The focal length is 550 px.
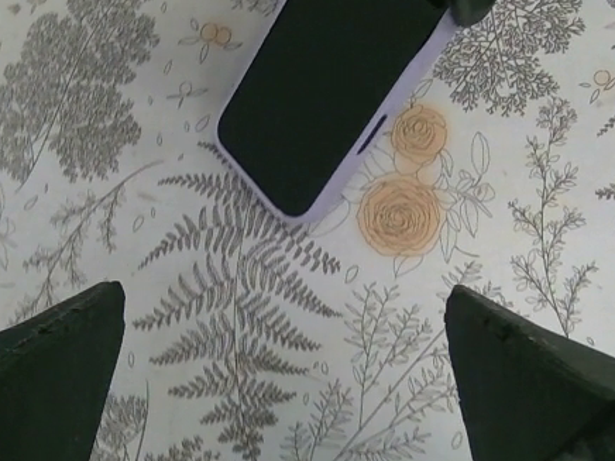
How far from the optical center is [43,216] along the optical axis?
278 millimetres

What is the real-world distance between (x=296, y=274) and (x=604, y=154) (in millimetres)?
155

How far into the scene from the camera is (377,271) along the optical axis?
0.264 m

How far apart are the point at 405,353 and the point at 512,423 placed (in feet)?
0.507

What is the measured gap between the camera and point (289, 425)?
0.260 metres

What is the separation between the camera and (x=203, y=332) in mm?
267

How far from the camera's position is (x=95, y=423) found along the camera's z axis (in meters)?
0.128

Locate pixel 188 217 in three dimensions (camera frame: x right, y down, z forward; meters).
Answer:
(-0.060, -0.006, 0.273)

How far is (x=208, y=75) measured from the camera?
0.279 meters

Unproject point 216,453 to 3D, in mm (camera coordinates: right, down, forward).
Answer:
(-44, 106, 261)

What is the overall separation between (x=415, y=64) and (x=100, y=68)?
16.9 cm

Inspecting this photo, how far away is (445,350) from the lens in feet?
0.847

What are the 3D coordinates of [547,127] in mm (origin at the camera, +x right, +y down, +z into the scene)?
(114, -49, 264)

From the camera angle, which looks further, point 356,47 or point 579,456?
point 356,47

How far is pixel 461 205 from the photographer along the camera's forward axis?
264 millimetres

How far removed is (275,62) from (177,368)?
15.2 centimetres

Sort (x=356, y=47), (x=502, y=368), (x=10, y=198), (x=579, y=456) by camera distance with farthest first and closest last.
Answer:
(x=10, y=198) > (x=356, y=47) > (x=502, y=368) > (x=579, y=456)

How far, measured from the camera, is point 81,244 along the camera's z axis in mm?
275

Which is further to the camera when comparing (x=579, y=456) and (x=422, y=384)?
(x=422, y=384)

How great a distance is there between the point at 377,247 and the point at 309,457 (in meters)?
0.104

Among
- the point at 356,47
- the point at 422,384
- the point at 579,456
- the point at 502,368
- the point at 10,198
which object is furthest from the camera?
the point at 10,198

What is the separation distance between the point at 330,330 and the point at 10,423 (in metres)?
0.185
